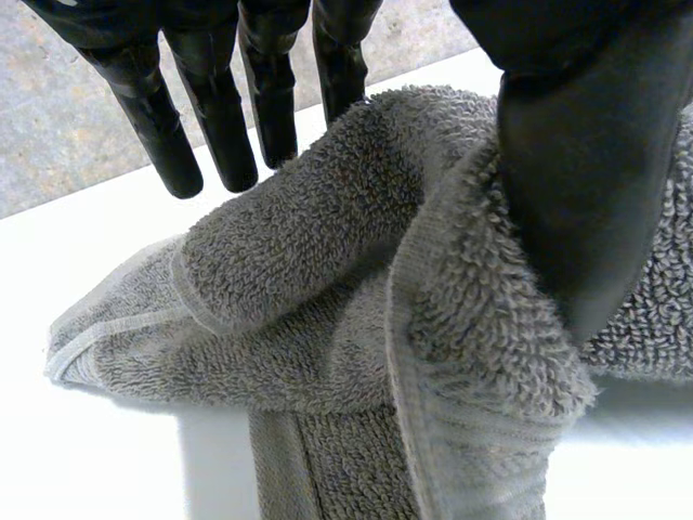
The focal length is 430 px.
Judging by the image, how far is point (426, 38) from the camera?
71.9 cm

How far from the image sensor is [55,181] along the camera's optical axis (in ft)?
1.874

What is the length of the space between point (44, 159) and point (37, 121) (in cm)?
4.8

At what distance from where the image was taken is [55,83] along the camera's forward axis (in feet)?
1.742

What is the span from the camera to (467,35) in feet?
2.458

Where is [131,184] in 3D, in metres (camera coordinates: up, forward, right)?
(0.104, 0.554, -0.283)

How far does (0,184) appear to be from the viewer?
547 mm

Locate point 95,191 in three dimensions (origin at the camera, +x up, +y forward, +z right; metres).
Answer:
(0.098, 0.568, -0.339)

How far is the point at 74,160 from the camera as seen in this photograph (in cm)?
57.1

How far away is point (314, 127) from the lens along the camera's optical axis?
596mm

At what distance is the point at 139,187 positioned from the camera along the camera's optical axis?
21.03 inches

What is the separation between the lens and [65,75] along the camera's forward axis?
1.745 ft

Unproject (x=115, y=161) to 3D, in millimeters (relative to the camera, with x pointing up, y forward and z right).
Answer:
(143, 593, -326)

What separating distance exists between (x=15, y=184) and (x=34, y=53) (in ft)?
0.547
